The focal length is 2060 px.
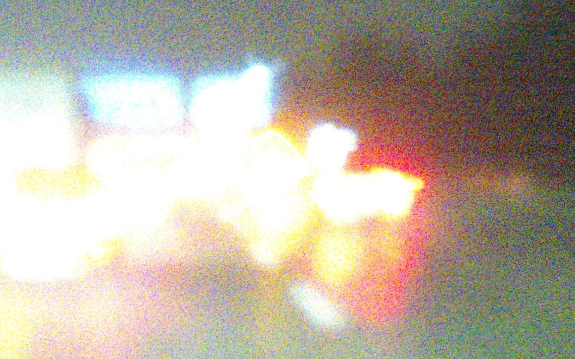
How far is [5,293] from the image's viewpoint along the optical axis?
2187 centimetres

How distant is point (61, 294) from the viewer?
21813mm

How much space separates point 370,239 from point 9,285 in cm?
2101

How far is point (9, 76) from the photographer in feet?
186

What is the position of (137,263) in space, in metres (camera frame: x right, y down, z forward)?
(-1.62, 0.90, 22.12)

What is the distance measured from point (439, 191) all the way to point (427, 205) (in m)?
0.37

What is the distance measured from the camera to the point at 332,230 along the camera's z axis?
42.5m

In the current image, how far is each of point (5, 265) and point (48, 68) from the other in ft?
116

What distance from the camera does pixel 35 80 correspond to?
56.8 meters

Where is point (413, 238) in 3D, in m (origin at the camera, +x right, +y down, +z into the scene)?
(2.59, 1.20, 42.34)

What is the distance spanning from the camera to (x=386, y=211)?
4246 cm

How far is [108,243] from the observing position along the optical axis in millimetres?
21934

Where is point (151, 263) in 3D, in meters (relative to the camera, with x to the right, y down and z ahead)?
(-1.47, 0.90, 22.18)

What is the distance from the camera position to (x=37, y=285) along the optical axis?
2184cm

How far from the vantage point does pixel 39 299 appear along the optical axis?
21782 millimetres

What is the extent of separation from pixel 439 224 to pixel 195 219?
6.07m
